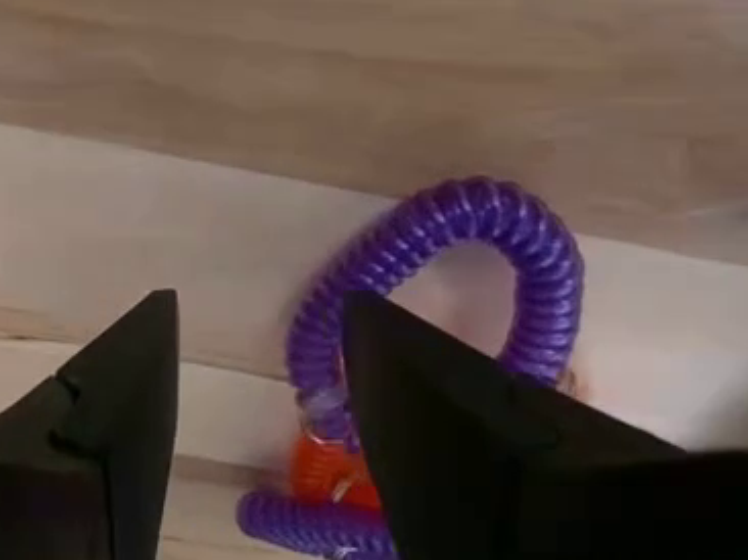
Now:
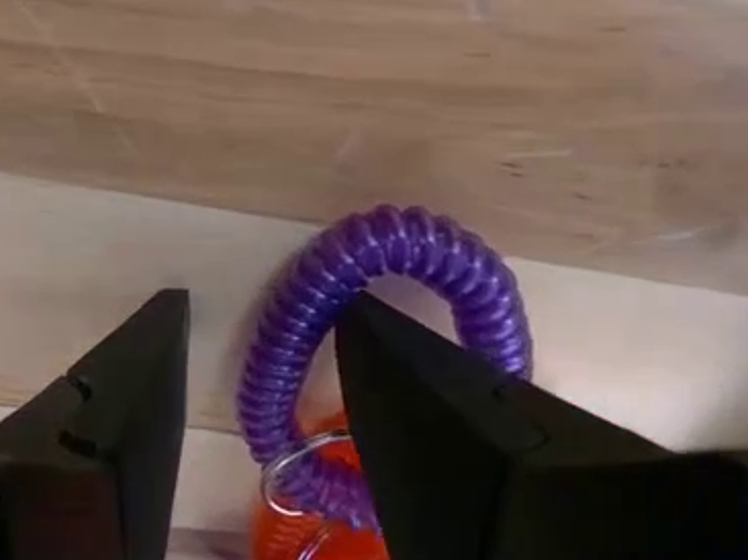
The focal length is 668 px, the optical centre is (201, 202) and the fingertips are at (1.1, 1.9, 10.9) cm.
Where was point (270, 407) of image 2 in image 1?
[315, 353]
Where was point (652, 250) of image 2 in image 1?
[679, 224]
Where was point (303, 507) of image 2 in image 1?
[337, 445]
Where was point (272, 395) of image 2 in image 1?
[318, 342]
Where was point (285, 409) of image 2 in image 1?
[329, 361]
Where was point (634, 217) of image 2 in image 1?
[663, 192]
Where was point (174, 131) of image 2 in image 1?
[233, 104]
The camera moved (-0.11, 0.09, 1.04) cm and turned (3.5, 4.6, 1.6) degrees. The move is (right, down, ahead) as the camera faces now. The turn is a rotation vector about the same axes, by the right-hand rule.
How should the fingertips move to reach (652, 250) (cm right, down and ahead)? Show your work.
Match in image 1: (679, 224)
Lens distortion: small
Corrected for the turn = (679, 224) rotated by (-3.5, -4.6, -1.6) degrees = (604, 251)
Shift in x = 604 − 652 = -48 px
Pixels from centre = 604 − 201 = 403 px
Depth = (focal length × move right − pixels from centre × move ahead) / shift = (668 × (-0.11) − 403 × 1.04) / (-48) = (-73.48 − 419.12) / (-48) = -492.6 / (-48) = 10.3 cm
Right of the camera = (x − centre x) × depth / focal length = (652 − 201) × 10.3 / 668 = 7.0 cm
Down from the camera = (y − centre y) × depth / focal length = (250 − 202) × 10.3 / 668 = 0.7 cm
From the fingertips = (right, down, depth) − fingertips = (7.0, 0.7, 10.3) − (1.1, 1.9, 10.9) = (5.9, -1.2, -0.6) cm
Would closing now pinch that exact spot? no
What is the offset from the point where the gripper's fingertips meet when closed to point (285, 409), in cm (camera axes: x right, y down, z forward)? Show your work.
Match in image 1: (329, 361)
Lens distortion: small
Corrected for the turn = (329, 361) rotated by (-3.5, -4.6, -1.6) degrees = (281, 400)
Shift in y = 400 − 409 = -9 px, too small to triangulate
Depth by eye ≈ 11.1 cm
Right of the camera = (x − centre x) × depth / focal length = (285 − 201) × 11.1 / 668 = 1.4 cm
Down from the camera = (y − centre y) × depth / focal length = (409 − 202) × 11.1 / 668 = 3.4 cm
From the fingertips = (right, down, depth) − fingertips = (1.4, 3.4, 11.1) − (1.1, 1.9, 10.9) = (0.3, 1.5, 0.2) cm
Would closing now pinch that exact spot? maybe
